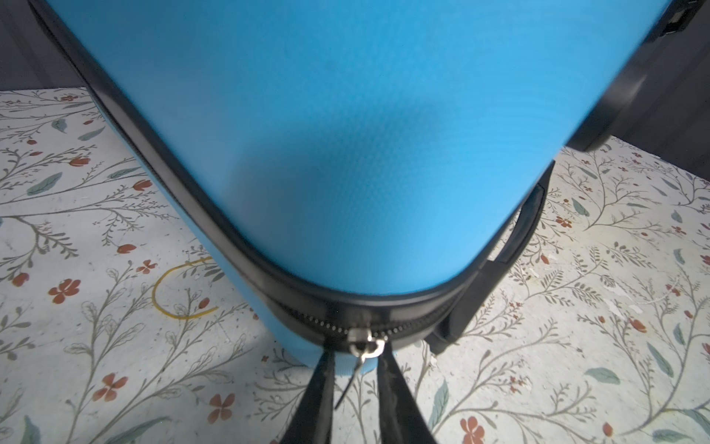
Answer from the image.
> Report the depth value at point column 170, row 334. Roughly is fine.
around 6 inches
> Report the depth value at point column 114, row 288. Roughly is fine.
around 7 inches
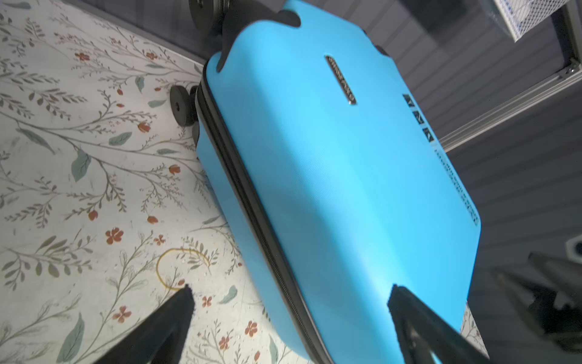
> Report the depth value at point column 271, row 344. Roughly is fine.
around 11 inches
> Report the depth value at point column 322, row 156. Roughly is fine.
around 6 inches
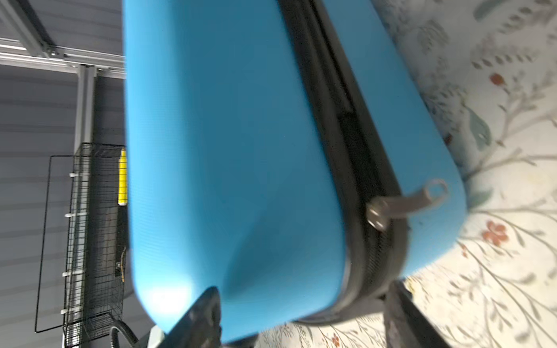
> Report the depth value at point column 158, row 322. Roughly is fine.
around 5 inches
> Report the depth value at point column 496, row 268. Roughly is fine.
around 7 inches
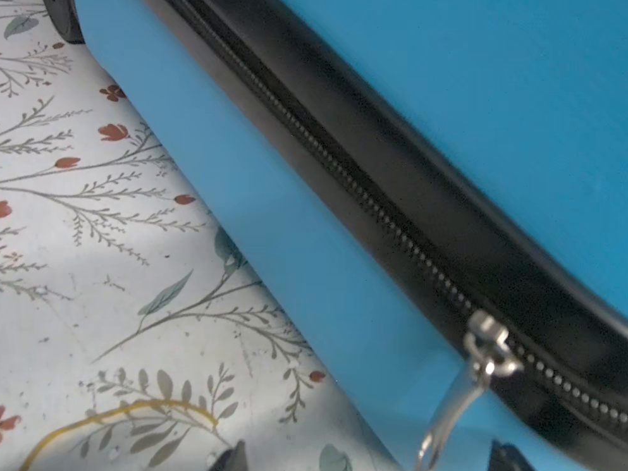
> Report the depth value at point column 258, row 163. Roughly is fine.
around 5 inches
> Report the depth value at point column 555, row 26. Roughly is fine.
around 2 inches
